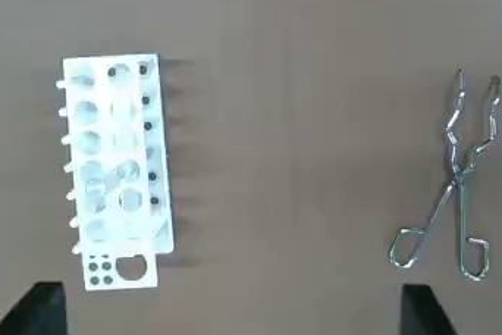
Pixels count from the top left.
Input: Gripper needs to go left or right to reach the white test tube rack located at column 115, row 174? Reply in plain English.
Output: To line up with the white test tube rack located at column 115, row 174, the gripper must shift left.
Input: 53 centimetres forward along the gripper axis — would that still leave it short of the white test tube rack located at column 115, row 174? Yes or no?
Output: No
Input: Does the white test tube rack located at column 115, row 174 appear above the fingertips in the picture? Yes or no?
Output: Yes.
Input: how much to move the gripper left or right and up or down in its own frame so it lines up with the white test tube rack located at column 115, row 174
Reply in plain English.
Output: In the gripper frame, pointing the fingers straight at the white test tube rack located at column 115, row 174 calls for a shift of 14.0 centimetres to the left and 5.9 centimetres down.
